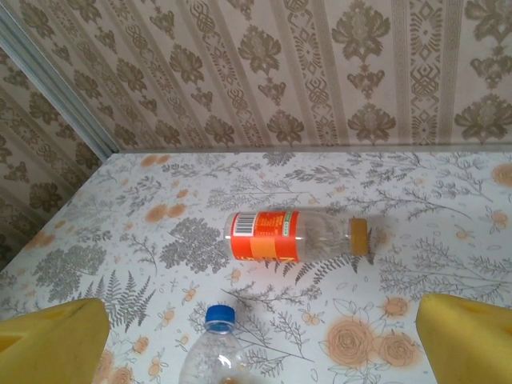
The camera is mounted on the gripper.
**Question:** Width of the label at column 262, row 235 please. Round it.
**Answer:** Around 7 centimetres, I'd say.

**Question:** So how far away from us is the blue-capped bottle at column 216, row 360 in this picture? Round it.
**Answer:** I'd say 30 centimetres.

